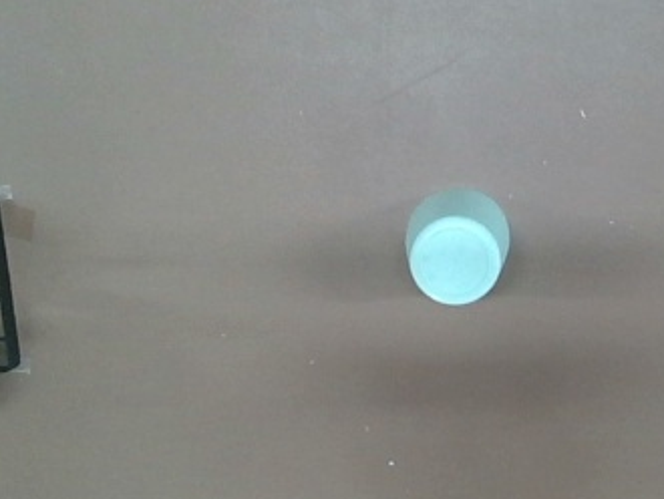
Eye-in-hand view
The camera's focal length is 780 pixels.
### i need the depth for the spot at pixel (343, 61)
(1) 551 mm
(2) 161 mm
(3) 1018 mm
(4) 298 mm
1

### Camera-to-spot at pixel (345, 212) range?
(1) 380 mm
(2) 570 mm
2

### How far does the spot at pixel (381, 125) lie from the point of view of this shot?
(1) 223 mm
(2) 554 mm
(3) 351 mm
2

### Estimate depth: the spot at pixel (662, 427).
(1) 254 mm
(2) 556 mm
2

### Report the depth value at the spot at pixel (333, 29).
(1) 878 mm
(2) 548 mm
(3) 1405 mm
2

### What is the distance between the camera and the spot at pixel (131, 298)?
(1) 1180 mm
(2) 611 mm
2

